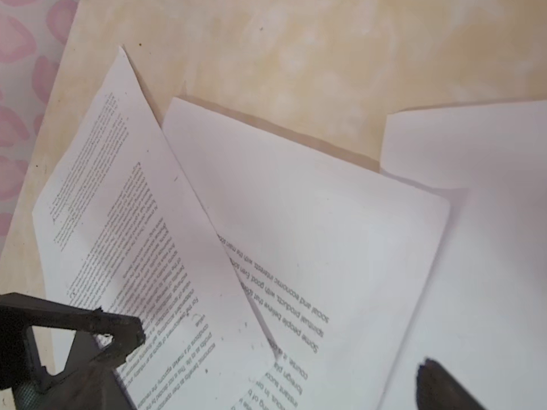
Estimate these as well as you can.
Which way, and how far, should the hand shift sideways to be centered on the overlapping files at [304, 208]?
2.5 cm to the right to line up with the overlapping files at [304, 208].
how far ahead along the gripper direction is the overlapping files at [304, 208]
9.4 cm more.
